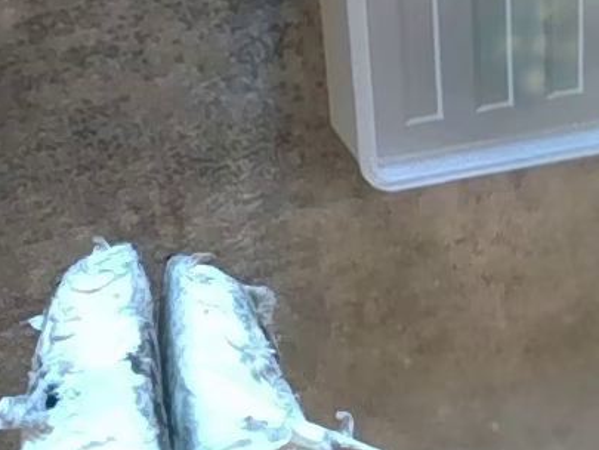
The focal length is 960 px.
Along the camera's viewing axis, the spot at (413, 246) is 57 cm out.
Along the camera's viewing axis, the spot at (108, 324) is 10 cm out.
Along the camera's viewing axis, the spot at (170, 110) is 51 cm out.
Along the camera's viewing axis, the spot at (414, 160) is 48 cm out.
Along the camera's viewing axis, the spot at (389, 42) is 47 cm out.
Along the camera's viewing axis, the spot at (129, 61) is 50 cm out.
